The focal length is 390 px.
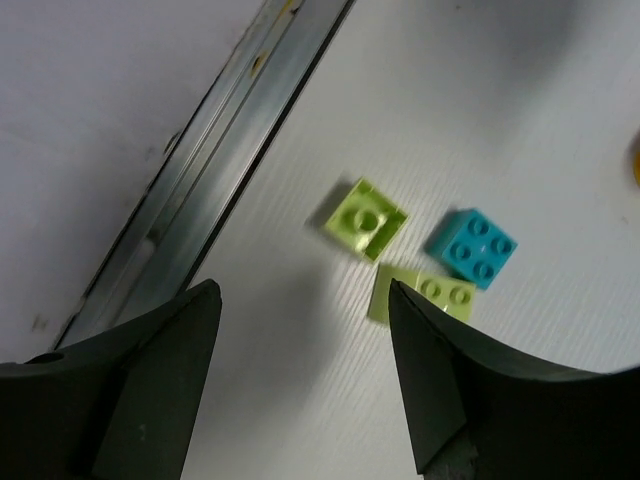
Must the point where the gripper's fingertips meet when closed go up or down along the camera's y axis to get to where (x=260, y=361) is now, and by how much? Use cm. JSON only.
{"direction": "down", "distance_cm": 4.5}

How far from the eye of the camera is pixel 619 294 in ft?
0.767

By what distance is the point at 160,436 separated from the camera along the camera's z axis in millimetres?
95

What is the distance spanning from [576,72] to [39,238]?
0.307 meters

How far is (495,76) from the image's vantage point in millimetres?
223

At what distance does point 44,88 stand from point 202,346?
15.6 centimetres

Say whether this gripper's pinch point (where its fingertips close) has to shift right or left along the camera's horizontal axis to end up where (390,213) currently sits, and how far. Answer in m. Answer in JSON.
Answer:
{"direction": "right", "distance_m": 0.042}

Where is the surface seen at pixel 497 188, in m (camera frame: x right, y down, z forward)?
(0.102, -0.033, 0.223)

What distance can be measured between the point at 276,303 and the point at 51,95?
0.150m

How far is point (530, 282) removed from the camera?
22.6 centimetres

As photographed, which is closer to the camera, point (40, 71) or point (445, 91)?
point (40, 71)

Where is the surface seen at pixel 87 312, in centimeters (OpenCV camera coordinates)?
(-11.7, 3.3, 19.5)

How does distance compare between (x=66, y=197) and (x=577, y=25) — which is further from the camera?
(x=577, y=25)

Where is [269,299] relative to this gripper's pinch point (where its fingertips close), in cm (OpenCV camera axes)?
(-2.1, 1.2, 5.8)

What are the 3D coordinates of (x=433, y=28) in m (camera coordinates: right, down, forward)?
(0.064, -0.122, 0.218)

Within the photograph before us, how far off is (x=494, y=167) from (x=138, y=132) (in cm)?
19.2

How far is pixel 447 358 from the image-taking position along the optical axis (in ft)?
0.269

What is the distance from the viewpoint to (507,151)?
0.735 feet

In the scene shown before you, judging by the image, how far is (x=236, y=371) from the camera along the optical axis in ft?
0.674

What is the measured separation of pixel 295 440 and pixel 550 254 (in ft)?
0.590

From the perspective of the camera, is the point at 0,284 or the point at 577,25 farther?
the point at 577,25

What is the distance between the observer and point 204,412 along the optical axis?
0.668 feet

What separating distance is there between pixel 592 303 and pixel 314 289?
168mm

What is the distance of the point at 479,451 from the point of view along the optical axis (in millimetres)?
68

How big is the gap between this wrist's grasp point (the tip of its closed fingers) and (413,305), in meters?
0.048
